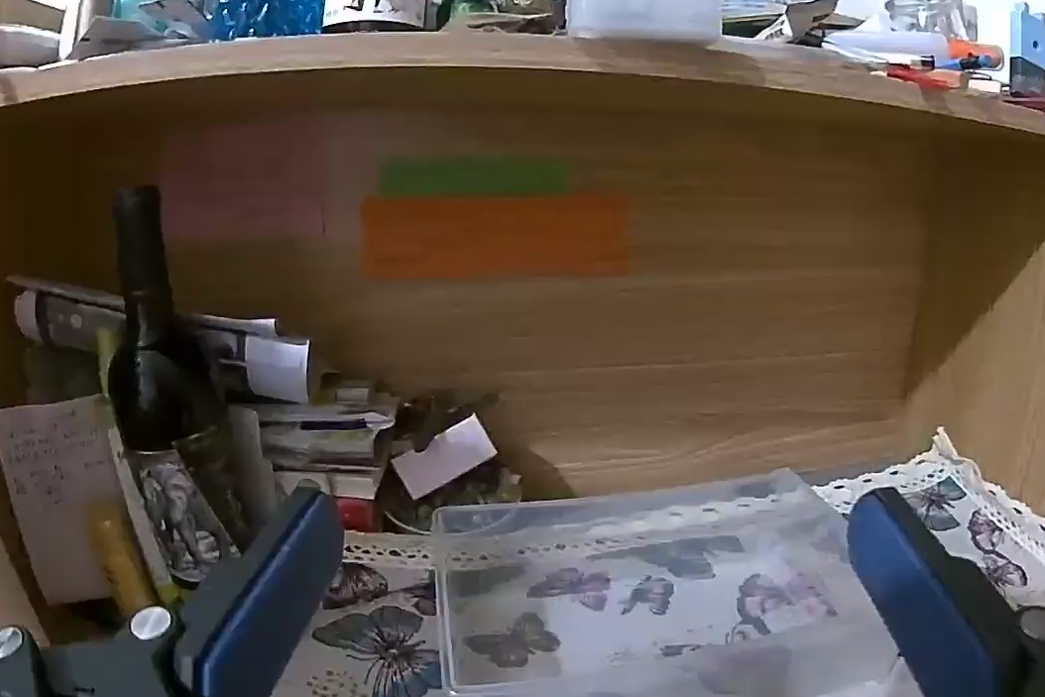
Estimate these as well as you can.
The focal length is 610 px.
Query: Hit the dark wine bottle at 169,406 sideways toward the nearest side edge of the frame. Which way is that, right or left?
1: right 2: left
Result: 2
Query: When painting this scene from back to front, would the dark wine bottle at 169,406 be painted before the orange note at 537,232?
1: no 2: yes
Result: 1
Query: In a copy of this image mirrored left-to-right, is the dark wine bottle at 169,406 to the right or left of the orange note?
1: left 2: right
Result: 2
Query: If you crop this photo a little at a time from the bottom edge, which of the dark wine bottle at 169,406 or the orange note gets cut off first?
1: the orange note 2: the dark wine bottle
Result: 2
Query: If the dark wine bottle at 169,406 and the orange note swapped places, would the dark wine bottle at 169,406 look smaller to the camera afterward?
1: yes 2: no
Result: 1
